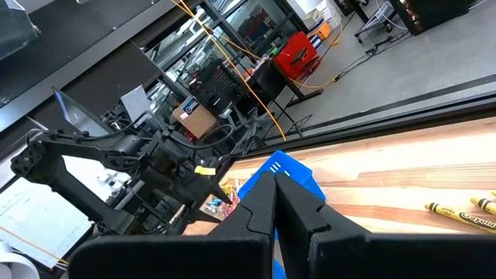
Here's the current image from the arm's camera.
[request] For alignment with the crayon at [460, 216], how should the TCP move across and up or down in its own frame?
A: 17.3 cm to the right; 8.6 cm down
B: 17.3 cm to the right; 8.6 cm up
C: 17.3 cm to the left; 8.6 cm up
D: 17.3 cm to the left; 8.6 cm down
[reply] A: 17.3 cm to the right; 8.6 cm down
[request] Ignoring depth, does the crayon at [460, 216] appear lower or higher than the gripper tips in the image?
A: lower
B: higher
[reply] A: lower
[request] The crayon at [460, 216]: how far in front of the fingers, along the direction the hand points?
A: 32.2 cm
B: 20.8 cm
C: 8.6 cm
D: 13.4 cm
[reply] C: 8.6 cm
